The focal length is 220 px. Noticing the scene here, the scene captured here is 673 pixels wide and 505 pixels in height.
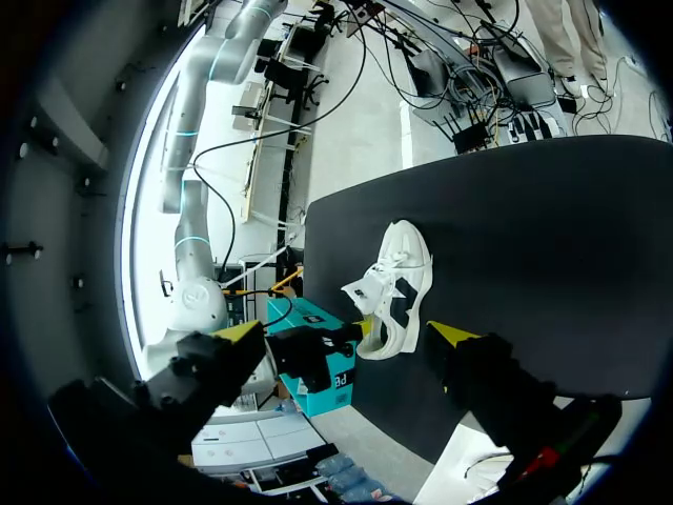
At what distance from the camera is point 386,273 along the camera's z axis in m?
0.39

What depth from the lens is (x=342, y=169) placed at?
217.4 cm

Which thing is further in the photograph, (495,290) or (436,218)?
(436,218)

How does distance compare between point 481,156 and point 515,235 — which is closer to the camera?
point 515,235

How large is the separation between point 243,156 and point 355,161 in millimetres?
2069

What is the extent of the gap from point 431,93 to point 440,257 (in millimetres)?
942

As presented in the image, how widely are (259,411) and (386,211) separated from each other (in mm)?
3544

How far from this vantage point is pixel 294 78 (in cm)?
252.3

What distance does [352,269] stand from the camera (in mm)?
630

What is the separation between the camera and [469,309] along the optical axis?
1.091 feet

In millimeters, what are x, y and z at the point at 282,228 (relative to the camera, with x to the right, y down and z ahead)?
(-989, -259, 3431)

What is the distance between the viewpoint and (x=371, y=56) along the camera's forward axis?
180.0 cm

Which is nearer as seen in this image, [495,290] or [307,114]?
[495,290]

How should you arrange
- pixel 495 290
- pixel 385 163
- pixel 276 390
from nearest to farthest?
pixel 495 290
pixel 385 163
pixel 276 390

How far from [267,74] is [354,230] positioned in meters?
2.95

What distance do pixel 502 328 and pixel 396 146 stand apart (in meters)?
1.55

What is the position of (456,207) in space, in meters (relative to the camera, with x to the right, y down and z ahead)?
(0.207, -0.069, 0.367)

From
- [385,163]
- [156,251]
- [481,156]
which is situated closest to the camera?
[481,156]

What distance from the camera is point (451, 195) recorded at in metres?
0.38

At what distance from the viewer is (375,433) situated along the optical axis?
1492mm

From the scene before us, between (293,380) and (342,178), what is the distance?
1889mm

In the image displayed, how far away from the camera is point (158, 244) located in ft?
7.59

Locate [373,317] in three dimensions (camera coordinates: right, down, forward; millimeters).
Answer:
(58, 143, 421)
